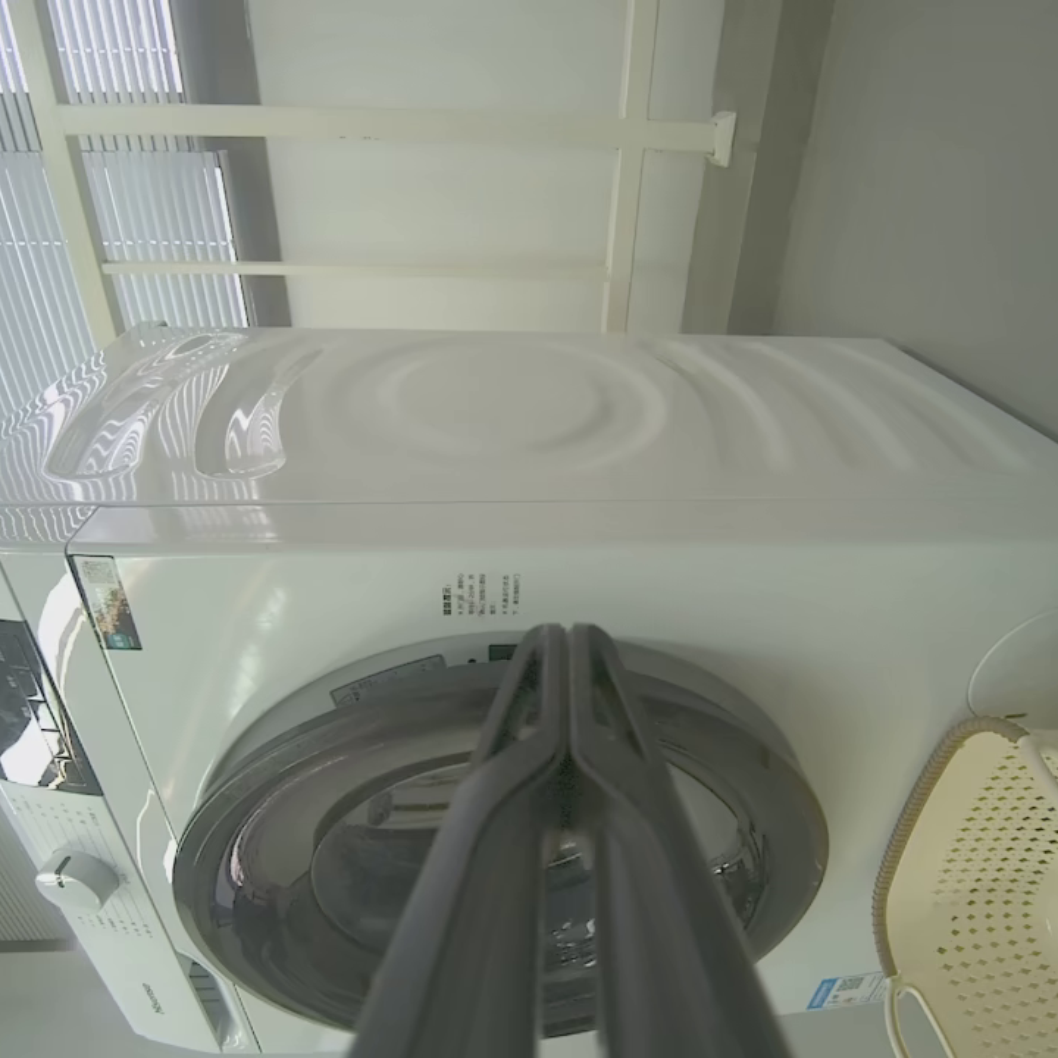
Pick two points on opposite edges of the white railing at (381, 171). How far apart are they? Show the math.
Actual span ≈ 99.6 cm
Edge pixels: (46, 171), (642, 171)
Span in pixels = 642 − 46 = 596 px
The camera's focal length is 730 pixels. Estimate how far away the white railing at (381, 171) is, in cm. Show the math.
Distance = focal length × actual span ÷ span in pixels = 730 × 99.6 ÷ 596 = 122.0 cm
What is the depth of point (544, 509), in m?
0.479
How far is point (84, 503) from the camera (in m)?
0.477
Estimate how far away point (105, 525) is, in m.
0.457
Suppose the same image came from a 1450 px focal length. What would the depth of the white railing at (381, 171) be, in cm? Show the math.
Distance = focal length × actual span ÷ span in pixels = 1450 × 99.6 ÷ 596 = 242.3 cm
